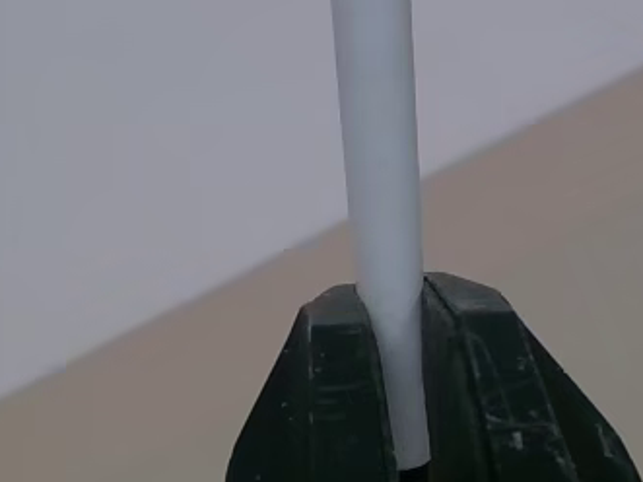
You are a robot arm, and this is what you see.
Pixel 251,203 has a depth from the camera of 21.5 in.
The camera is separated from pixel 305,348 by 3.1 in.
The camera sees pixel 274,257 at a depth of 22.5 in.
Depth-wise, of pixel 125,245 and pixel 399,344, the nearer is pixel 399,344.
